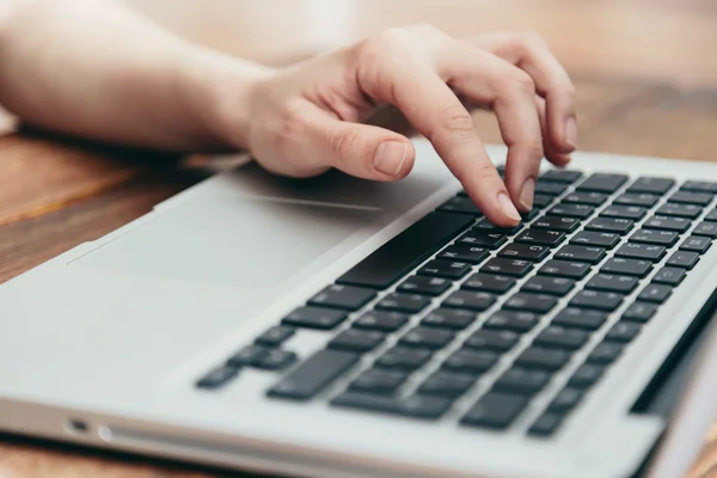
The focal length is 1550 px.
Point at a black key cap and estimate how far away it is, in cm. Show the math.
Position in the image: (406, 250)
Endpoints: (338, 282), (467, 215)
Size in the image = √((467 − 338)² + (282 − 215)²) = 145 px
Actual size ≈ 5.4 cm
Depth = focal length × actual size / size in the image = 1550 × 5.4 / 145 = 57.7 cm
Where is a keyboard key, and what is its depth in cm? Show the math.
Position in the image: (313, 374)
Endpoints: (269, 396), (357, 354)
Size in the image = √((357 − 269)² + (396 − 354)²) = 98 px
Actual size ≈ 2.9 cm
Depth = focal length × actual size / size in the image = 1550 × 2.9 / 98 = 45.9 cm
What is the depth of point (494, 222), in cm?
61.3
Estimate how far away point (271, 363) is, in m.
0.471
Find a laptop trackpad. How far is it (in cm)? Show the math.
Position in the image: (232, 241)
Endpoints: (72, 263), (375, 218)
Size in the image = √((375 − 72)² + (263 − 218)²) = 306 px
Actual size ≈ 12.0 cm
Depth = focal length × actual size / size in the image = 1550 × 12.0 / 306 = 60.8 cm
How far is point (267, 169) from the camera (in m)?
0.703
